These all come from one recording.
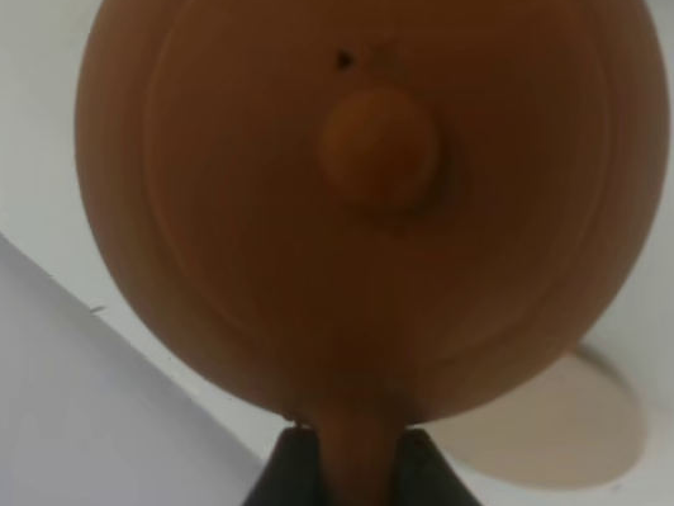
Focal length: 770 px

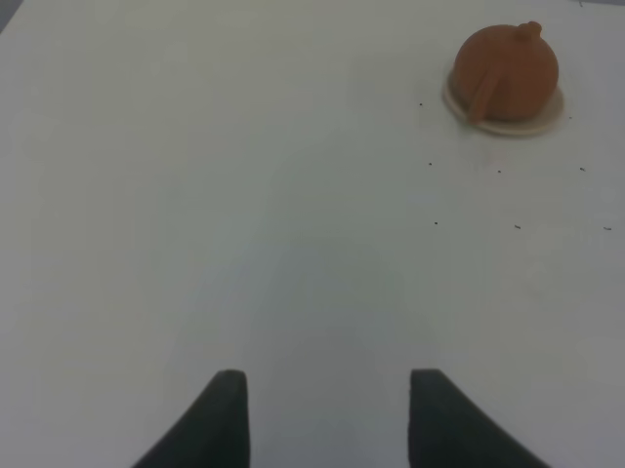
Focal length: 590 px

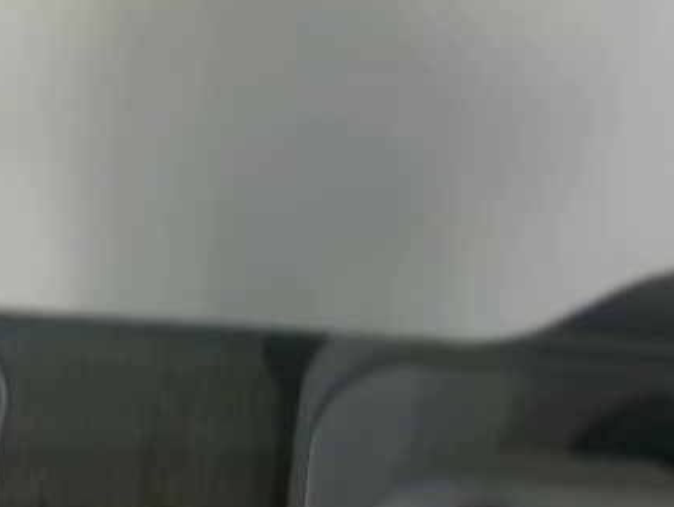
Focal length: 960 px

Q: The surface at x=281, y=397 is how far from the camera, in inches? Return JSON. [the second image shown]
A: {"value_in": 14.4}
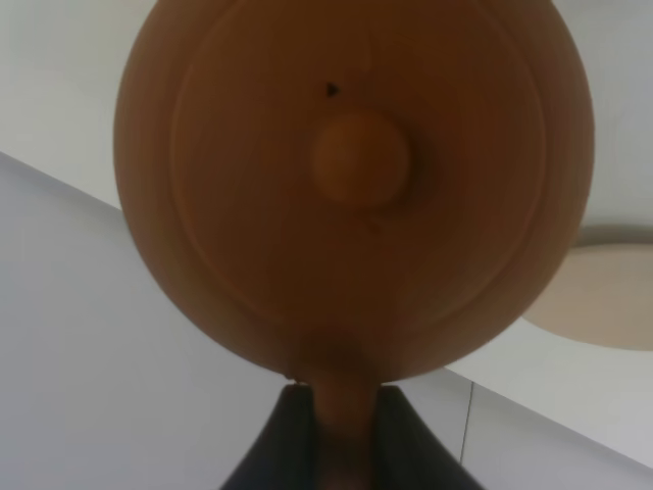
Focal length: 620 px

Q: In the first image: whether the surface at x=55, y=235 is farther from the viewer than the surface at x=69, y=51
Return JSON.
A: {"value": true}
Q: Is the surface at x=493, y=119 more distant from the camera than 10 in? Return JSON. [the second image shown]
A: {"value": true}
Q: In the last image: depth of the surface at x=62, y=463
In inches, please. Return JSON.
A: {"value_in": 14.5}
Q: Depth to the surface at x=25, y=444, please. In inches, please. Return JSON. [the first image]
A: {"value_in": 15.0}
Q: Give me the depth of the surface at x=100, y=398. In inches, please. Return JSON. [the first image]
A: {"value_in": 15.6}
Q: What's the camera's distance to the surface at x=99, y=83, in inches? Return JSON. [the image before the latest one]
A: {"value_in": 9.6}
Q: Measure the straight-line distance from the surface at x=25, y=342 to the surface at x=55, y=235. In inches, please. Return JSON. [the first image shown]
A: {"value_in": 2.5}
